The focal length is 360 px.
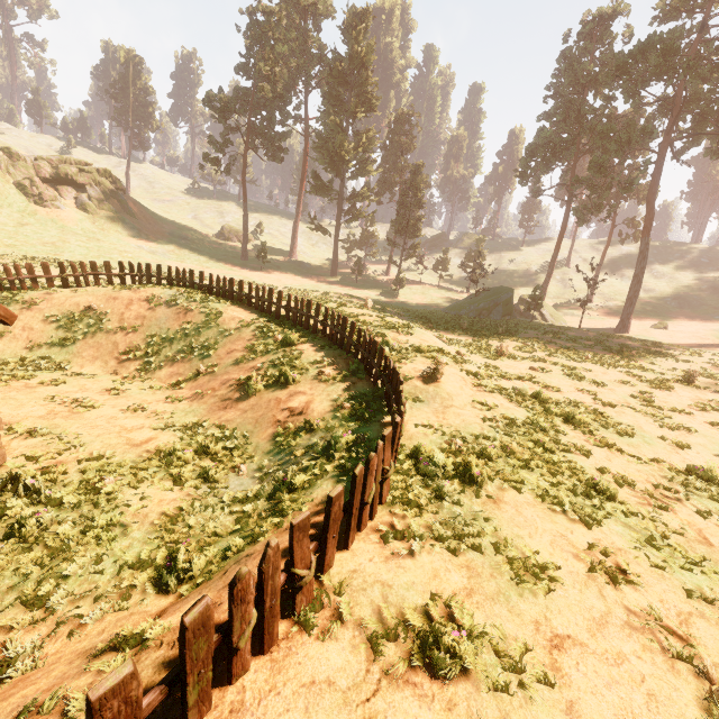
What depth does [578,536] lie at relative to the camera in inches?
234

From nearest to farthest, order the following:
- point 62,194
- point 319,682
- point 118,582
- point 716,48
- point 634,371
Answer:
point 319,682
point 118,582
point 634,371
point 716,48
point 62,194

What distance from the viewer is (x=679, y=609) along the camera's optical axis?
16.0 ft

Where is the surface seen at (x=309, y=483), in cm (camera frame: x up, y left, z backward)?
(-258, 104, -746)

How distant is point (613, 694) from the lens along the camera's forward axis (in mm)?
3658

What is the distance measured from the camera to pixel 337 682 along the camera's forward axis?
3.48 meters

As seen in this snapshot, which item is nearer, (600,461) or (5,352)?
(600,461)

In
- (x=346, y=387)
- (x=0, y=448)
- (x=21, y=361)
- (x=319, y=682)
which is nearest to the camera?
(x=319, y=682)

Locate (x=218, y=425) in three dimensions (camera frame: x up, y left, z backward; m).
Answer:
(-1.98, 4.26, -10.85)

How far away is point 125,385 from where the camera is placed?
43.5 feet

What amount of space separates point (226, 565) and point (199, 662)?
289 centimetres

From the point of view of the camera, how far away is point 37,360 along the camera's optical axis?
1448 cm

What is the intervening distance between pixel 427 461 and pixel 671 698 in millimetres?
4346

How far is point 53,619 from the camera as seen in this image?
16.2 ft

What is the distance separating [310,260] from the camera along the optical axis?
207 feet

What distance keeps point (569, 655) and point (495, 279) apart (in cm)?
6855

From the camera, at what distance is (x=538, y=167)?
41625 millimetres

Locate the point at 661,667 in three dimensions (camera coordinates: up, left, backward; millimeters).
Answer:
(-3455, -3379, -4027)

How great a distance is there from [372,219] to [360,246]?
16.0 feet

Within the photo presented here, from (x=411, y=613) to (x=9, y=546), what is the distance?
661 cm

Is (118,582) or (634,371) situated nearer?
(118,582)

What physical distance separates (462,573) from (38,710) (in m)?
4.66

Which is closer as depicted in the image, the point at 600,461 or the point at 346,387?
the point at 600,461
